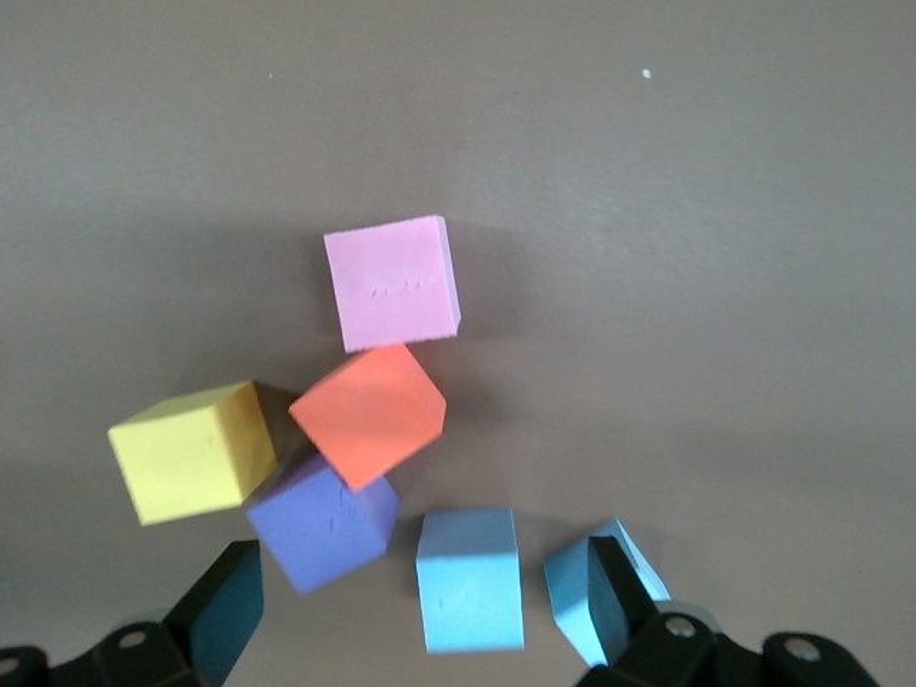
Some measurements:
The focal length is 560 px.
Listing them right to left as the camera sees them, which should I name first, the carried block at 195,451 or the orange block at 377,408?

the orange block

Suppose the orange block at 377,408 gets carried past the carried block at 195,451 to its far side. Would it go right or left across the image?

left

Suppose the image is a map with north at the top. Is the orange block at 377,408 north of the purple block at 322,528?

yes

